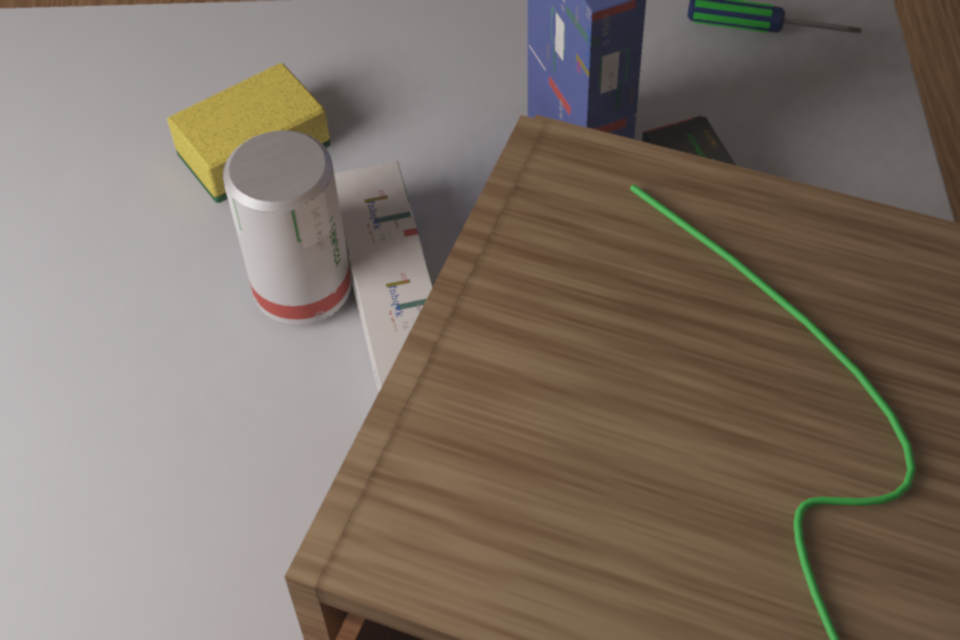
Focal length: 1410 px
What's the camera's distance to the can @ (289,226)? Give it in centimetres. 84.3
Tell me how far into the scene the surface at (193,159) sits, measured from the camera. Give it in centimetres. 98.4
Camera-to-screwdriver @ (751,16) range? Give it in centimetres. 106.9
With the surface at (790,219) as zero, what's the depth of the surface at (525,35)? Give it in centimetres. 37.2
Let me know the depth of the box @ (383,259). Give it in centimetres. 91.2
Is the surface at (58,439) at less than 60 cm from the camera? nope
What margin of depth does the surface at (153,413) have over the surface at (474,209)? Give it in centimetres. 16.6
